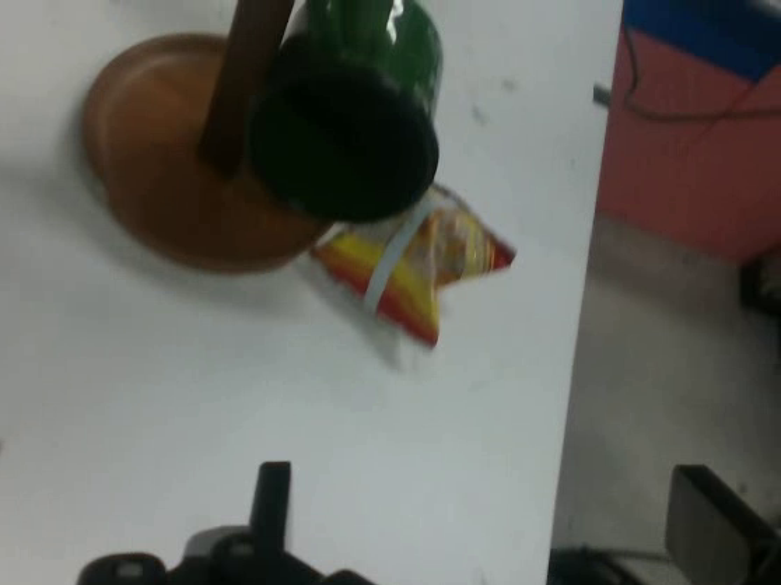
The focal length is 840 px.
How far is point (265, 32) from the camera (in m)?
0.385
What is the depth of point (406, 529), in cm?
43.1
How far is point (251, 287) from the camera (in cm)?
46.3
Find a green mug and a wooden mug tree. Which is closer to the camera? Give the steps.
Green mug: pixel (343, 146), depth ≈ 44.2 cm
Wooden mug tree: pixel (167, 108), depth ≈ 48.7 cm
Compare the depths: 44.2 < 48.7
Answer: green mug
